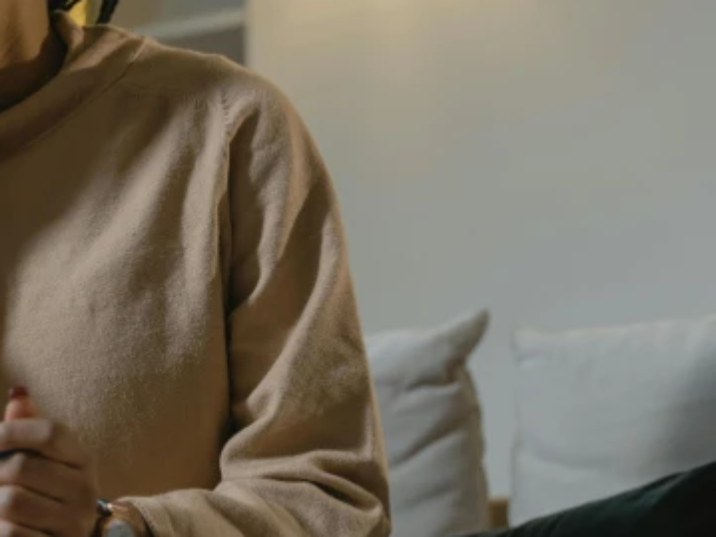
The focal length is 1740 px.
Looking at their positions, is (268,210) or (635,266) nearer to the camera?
(268,210)

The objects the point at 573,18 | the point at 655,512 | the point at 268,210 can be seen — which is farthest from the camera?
the point at 573,18

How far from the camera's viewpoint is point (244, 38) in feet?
8.76

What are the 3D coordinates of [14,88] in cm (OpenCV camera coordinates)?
(-26, -14, 132)

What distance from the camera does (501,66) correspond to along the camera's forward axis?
236cm

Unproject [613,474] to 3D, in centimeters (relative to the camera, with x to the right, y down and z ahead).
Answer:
(26, 21, 181)

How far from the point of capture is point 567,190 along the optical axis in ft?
7.48

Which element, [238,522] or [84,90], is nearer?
[238,522]

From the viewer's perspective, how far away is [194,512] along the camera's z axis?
999mm

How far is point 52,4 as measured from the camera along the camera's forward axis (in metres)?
1.41

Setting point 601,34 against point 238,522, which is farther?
point 601,34

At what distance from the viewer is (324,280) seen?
1.18 m

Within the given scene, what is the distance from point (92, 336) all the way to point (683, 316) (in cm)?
115

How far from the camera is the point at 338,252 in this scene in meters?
1.20

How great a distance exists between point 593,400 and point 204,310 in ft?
2.55

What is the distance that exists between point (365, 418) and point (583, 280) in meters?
1.14

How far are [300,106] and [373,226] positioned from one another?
0.22 m

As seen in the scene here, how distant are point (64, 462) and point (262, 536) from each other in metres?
0.15

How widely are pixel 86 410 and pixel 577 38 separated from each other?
1.30 meters

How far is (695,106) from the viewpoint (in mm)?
2212

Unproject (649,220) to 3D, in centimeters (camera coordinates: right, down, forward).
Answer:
(36, -6, 221)

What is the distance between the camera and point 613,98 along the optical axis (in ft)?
7.45

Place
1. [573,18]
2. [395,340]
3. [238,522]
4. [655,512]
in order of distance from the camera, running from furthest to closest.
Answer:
[573,18], [395,340], [655,512], [238,522]
